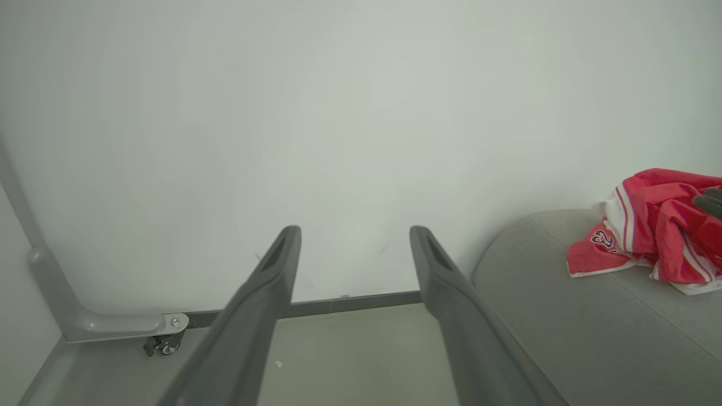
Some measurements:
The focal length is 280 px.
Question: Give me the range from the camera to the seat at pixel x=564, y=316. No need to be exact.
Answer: around 471 mm

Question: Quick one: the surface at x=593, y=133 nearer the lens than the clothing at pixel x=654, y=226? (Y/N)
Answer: N

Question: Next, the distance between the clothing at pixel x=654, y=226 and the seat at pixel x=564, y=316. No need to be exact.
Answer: around 202 mm

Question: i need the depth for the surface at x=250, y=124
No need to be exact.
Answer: around 408 mm

